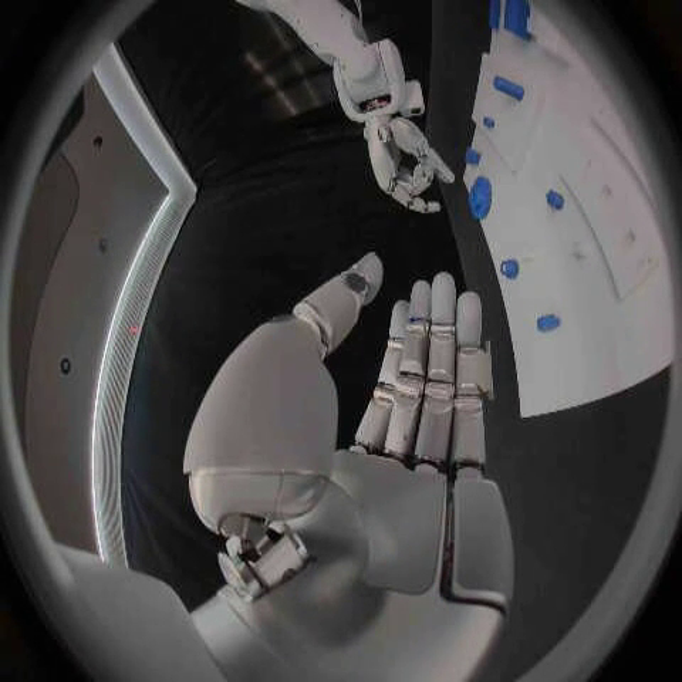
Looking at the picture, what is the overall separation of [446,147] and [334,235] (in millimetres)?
477

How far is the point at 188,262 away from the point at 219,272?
1.106 ft

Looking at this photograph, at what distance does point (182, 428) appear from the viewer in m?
0.535

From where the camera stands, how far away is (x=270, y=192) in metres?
0.977

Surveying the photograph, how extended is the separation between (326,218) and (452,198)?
53.2 cm

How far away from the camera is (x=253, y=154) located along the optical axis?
111.9 cm

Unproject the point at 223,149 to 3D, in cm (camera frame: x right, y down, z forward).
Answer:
(-93.4, -118.5, 105.3)

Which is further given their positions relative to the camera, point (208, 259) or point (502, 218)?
point (208, 259)

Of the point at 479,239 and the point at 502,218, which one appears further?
the point at 479,239

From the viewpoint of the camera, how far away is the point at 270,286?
27.63 inches

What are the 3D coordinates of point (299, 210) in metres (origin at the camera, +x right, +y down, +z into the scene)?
(-0.219, -0.502, 0.848)

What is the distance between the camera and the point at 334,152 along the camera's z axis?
1.015 metres

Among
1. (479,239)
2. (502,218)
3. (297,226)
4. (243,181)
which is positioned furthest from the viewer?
(243,181)

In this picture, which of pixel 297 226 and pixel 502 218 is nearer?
pixel 502 218

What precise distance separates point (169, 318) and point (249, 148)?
3.735ft

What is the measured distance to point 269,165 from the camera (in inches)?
44.69

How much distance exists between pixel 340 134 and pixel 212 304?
118.6 cm

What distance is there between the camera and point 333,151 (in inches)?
40.46

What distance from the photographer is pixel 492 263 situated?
0.910 ft

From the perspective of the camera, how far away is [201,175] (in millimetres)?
1155

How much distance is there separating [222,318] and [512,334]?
863 mm

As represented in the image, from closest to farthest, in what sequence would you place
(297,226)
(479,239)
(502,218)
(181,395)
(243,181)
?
(502,218)
(479,239)
(181,395)
(297,226)
(243,181)

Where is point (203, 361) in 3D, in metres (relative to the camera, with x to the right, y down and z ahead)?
(-0.532, 0.063, 0.624)
